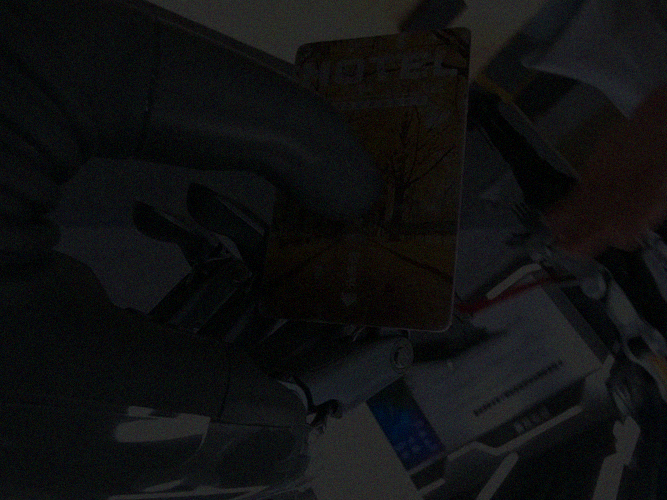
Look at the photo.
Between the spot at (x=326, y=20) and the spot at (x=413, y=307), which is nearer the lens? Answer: That's the spot at (x=413, y=307).
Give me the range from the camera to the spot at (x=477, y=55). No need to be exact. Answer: I'd estimate 22 in.
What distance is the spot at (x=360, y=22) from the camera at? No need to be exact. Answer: About 17 in from the camera.
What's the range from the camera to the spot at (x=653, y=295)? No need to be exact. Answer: The camera is 62 in from the spot at (x=653, y=295).
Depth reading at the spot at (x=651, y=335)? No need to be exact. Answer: Estimated at 59 in.
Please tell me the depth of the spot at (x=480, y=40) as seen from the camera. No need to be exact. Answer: Approximately 21 in.
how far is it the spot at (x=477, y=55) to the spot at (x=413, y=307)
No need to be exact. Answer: ~22 in
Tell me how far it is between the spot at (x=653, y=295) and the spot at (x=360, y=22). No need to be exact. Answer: About 67 in.
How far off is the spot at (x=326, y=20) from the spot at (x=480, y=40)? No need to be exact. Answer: Estimated: 9 in.
